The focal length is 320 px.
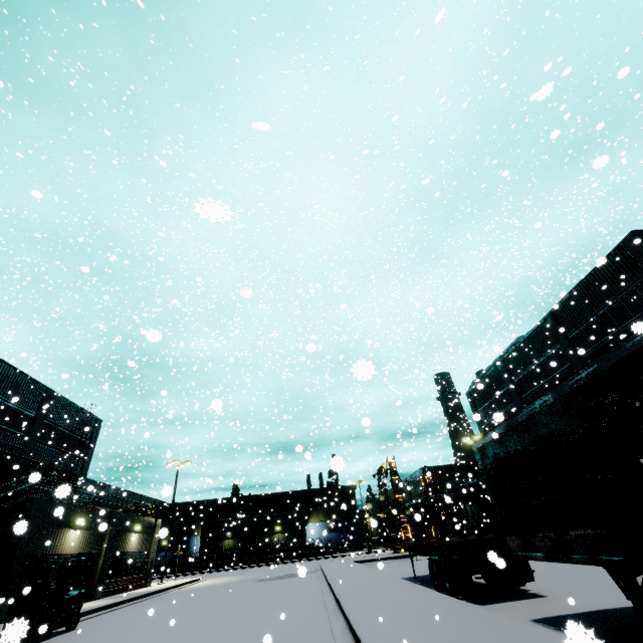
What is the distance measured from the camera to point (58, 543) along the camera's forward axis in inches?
709

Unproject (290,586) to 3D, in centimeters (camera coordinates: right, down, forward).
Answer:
(-172, 1486, 1805)

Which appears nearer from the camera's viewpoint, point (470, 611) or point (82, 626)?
point (470, 611)

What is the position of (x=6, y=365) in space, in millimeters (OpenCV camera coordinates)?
(-23803, 3303, 24297)

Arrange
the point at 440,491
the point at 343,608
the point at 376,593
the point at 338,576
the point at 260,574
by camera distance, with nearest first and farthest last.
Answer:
the point at 343,608 → the point at 376,593 → the point at 338,576 → the point at 260,574 → the point at 440,491

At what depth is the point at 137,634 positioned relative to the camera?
1002 centimetres

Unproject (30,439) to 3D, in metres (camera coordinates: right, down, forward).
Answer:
(-23.34, 9.47, 25.80)

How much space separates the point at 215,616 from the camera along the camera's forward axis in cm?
1151

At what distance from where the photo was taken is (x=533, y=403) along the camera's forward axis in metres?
6.93

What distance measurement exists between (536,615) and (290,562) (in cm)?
4679

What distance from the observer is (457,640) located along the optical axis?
16.8 ft

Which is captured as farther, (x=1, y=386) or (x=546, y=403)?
(x=1, y=386)

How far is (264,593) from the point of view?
53.5 feet

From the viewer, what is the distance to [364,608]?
841 centimetres

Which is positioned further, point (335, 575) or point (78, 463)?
point (78, 463)

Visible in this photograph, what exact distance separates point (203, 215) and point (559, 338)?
30.3m

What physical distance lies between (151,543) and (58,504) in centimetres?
1381

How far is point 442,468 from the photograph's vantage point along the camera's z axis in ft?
185

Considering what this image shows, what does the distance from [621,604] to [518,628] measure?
5377 mm

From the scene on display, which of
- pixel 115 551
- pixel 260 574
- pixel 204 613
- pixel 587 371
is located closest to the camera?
pixel 587 371

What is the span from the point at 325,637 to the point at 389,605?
2019mm

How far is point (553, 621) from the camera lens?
289 inches

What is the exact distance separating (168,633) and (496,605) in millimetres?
9777
